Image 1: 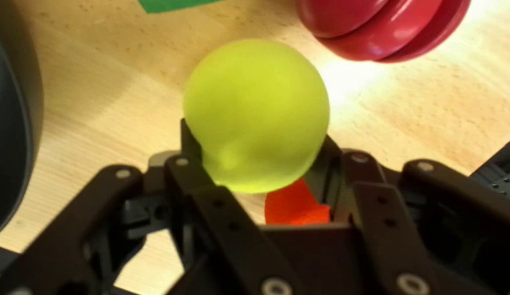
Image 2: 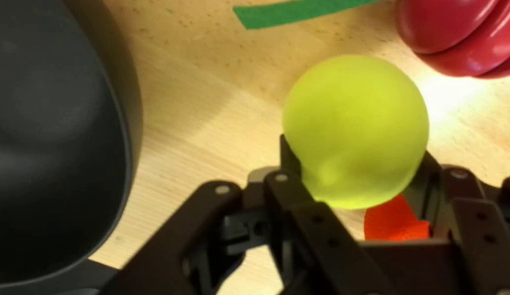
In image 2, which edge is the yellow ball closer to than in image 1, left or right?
right
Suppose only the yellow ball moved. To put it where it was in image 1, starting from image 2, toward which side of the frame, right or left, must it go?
left
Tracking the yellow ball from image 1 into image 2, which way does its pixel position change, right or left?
right
